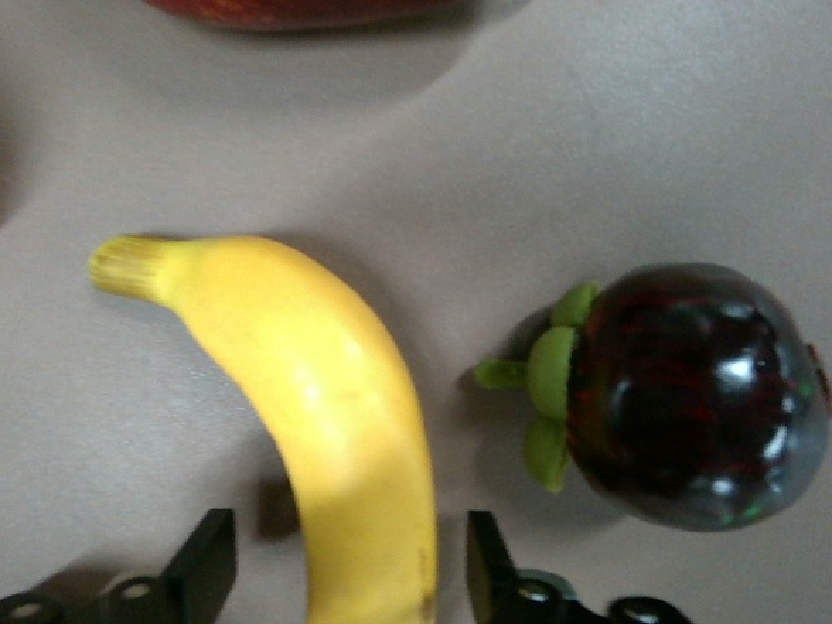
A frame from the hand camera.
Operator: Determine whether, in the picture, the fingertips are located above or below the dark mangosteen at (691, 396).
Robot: Below.
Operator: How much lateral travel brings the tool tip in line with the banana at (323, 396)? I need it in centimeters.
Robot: 0.3 centimeters to the left.
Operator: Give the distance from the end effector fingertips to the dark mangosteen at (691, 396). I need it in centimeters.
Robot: 10.5 centimeters.
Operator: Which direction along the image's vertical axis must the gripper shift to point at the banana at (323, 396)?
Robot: Up.
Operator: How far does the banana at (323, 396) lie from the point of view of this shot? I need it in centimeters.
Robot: 12.5 centimeters.
